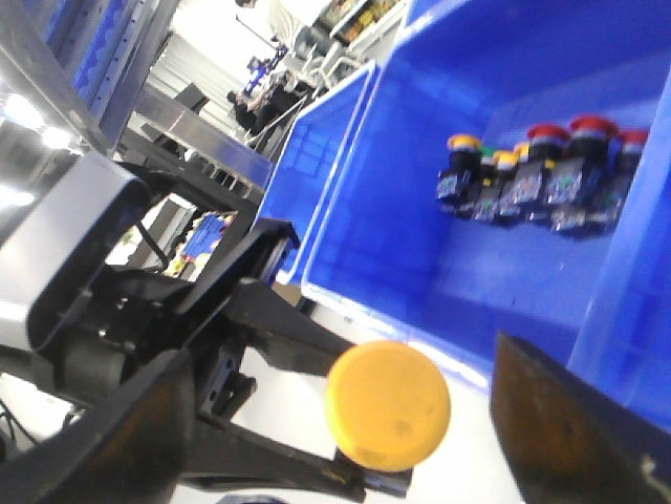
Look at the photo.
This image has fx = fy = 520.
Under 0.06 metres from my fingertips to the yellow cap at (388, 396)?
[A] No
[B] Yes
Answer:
[B]
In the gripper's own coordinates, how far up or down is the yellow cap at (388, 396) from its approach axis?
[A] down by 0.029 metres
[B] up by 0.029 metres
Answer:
[A]
